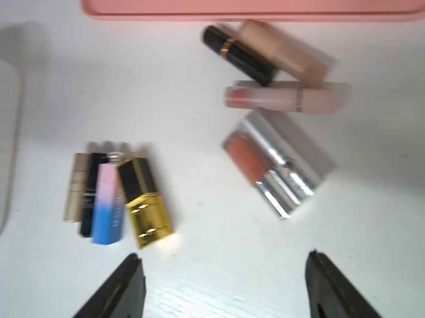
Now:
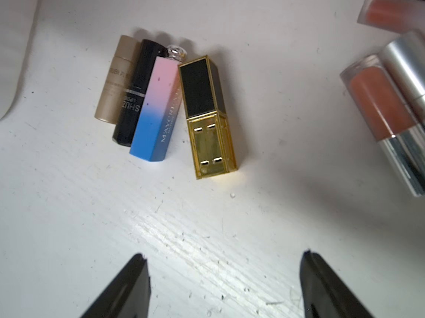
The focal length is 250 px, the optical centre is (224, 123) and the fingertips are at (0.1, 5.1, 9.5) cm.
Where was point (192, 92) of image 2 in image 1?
[128, 184]
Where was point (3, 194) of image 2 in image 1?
[2, 304]
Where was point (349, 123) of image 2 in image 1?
[237, 177]
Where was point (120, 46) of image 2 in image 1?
[75, 162]
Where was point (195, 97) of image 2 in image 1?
[130, 187]
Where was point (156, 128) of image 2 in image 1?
[108, 217]
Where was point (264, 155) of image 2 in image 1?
[190, 216]
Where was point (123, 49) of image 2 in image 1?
[77, 163]
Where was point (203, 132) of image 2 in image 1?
[141, 212]
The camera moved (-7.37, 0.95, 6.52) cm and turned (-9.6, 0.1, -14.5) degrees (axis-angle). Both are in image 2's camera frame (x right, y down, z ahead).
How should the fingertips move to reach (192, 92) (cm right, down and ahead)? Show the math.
In image 1: (128, 184)
Lens distortion: small
Without the rotation = (128, 184) rotated by (9.6, -0.1, 14.5) degrees = (122, 116)
Parallax in x = 122 - 192 = -70 px
Pixels from centre = 122 - 224 = -102 px
Depth = (focal length * move right - pixels from centre * move ahead) / parallax = (250 * (-7.37) - (-102) * 6.52) / (-70) = (-1842.5 - (-665.04)) / (-70) = -1177.46 / (-70) = 16.8 cm
Right of the camera = (x - centre x) * depth / focal length = (192 - 224) * 16.8 / 250 = -2.2 cm
Down from the camera = (y - centre y) * depth / focal length = (92 - 123) * 16.8 / 250 = -2.1 cm
Offset = (right, down, depth) - fingertips = (-2.2, -2.1, 16.8) - (0.1, 5.1, 9.5) = (-2.3, -7.2, 7.3) cm
Between the fingers? no
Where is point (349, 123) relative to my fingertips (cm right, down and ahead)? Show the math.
In image 1: (237, 177)
Lens distortion: small
Without the rotation = (237, 177) rotated by (9.6, -0.1, 14.5) degrees = (228, 136)
Parallax in x = 228 - 349 = -121 px
Pixels from centre = 228 - 224 = 4 px
Depth = (focal length * move right - pixels from centre * move ahead) / parallax = (250 * (-7.37) - 4 * 6.52) / (-121) = (-1842.5 - 26.08) / (-121) = -1868.58 / (-121) = 15.4 cm
Right of the camera = (x - centre x) * depth / focal length = (349 - 224) * 15.4 / 250 = 7.7 cm
Down from the camera = (y - centre y) * depth / focal length = (123 - 123) * 15.4 / 250 = 0.0 cm
Offset = (right, down, depth) - fingertips = (7.7, 0.0, 15.4) - (0.1, 5.1, 9.5) = (7.6, -5.1, 5.9) cm
Between the fingers? no
